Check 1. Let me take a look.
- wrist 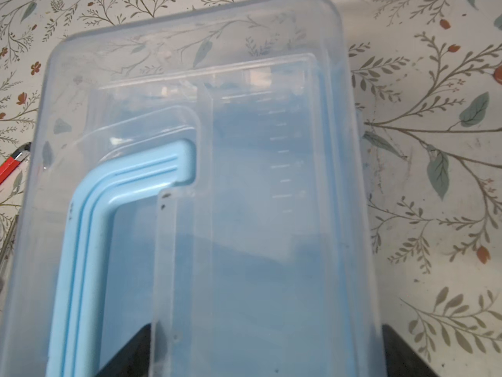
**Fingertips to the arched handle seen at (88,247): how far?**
2.9 inches

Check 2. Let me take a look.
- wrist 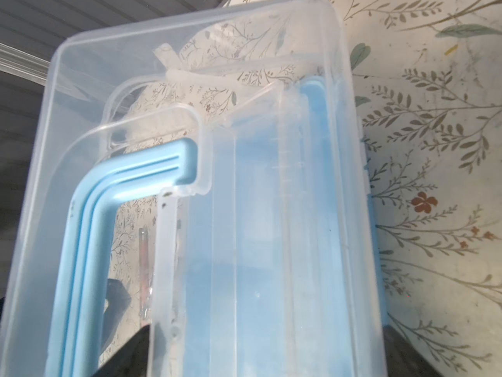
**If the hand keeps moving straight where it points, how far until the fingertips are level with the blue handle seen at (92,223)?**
0.9 inches

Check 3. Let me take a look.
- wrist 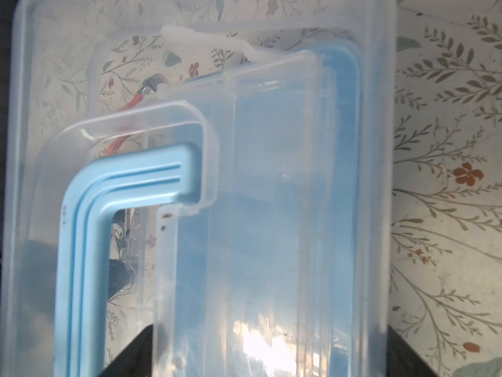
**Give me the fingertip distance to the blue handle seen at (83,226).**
2.8 inches

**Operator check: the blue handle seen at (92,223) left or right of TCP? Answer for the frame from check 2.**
left

